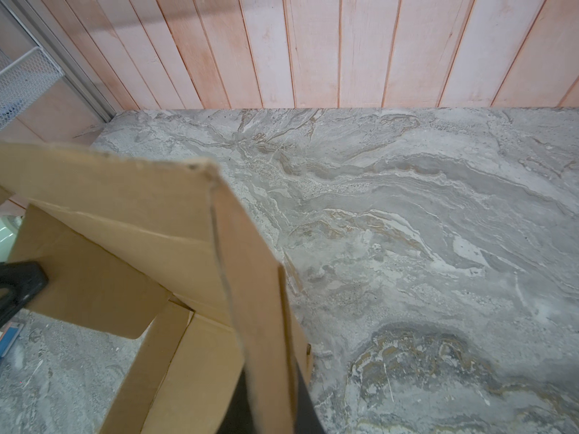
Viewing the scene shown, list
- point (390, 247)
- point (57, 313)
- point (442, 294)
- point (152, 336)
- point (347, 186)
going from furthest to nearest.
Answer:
point (347, 186) → point (390, 247) → point (442, 294) → point (152, 336) → point (57, 313)

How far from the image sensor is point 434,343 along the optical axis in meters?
0.236

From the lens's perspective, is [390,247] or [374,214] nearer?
[390,247]

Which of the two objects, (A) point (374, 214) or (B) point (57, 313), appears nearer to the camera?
(B) point (57, 313)

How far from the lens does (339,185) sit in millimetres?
339

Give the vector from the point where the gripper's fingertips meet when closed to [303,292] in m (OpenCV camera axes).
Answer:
(0.023, 0.030, 0.180)

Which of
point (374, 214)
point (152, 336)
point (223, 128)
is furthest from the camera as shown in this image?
point (223, 128)

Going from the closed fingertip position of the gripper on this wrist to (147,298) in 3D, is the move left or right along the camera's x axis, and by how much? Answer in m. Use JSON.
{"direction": "left", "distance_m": 0.111}

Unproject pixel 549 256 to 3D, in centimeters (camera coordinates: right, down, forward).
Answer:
(25.0, 3.5, 25.9)

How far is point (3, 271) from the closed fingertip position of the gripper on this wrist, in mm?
142

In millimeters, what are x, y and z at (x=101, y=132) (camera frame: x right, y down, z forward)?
(-431, -181, 518)

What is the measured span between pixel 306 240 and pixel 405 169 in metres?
0.162

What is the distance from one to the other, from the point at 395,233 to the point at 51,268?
30.8cm

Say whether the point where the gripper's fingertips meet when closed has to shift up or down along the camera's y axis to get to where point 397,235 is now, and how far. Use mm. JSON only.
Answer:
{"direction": "up", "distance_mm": 29}

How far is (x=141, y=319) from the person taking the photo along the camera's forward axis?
19.6cm

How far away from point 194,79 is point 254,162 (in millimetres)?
217

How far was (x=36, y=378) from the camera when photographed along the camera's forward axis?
0.889 feet

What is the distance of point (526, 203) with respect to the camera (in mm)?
288

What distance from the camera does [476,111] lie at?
36.3 cm

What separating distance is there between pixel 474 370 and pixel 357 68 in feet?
1.200

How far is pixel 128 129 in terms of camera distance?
0.503 meters

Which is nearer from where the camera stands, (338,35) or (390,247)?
(390,247)

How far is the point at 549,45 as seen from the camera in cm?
30.5

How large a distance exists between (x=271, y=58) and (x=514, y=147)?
0.350m

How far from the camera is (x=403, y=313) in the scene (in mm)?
252

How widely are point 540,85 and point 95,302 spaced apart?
53.2 centimetres

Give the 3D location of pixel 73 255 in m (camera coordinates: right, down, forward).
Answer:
(-0.138, 0.023, 0.144)
